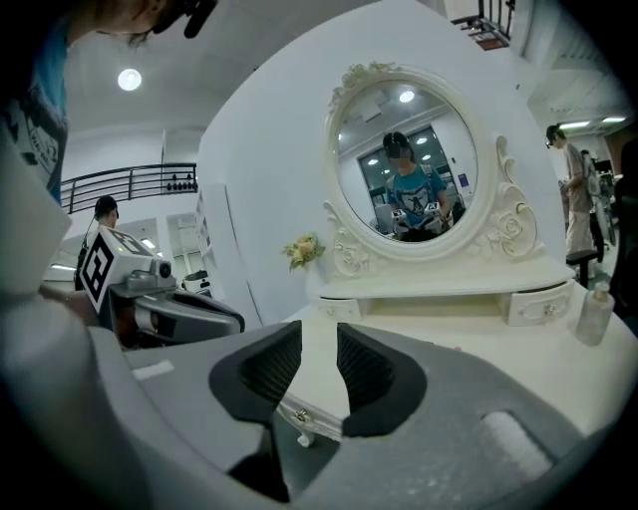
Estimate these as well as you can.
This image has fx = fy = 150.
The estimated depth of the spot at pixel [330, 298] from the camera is 49.3 cm.
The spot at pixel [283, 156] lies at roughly 72.2 cm from the camera.
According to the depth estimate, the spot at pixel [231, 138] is 114.0 cm from the camera.
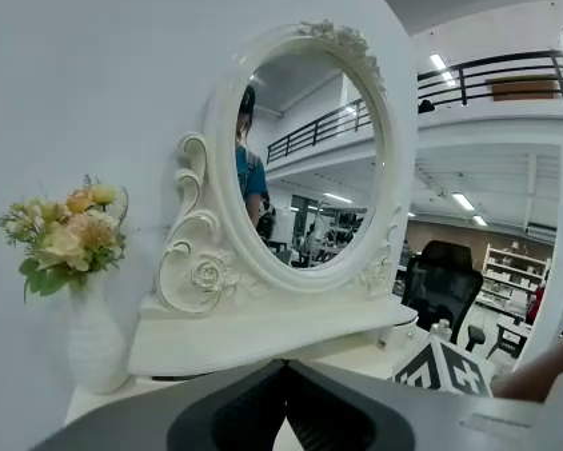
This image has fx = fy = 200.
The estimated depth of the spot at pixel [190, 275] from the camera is 32.5 cm.
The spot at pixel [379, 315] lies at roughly 47.9 cm from the camera.
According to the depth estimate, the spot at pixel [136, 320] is 29.6 cm from the camera.
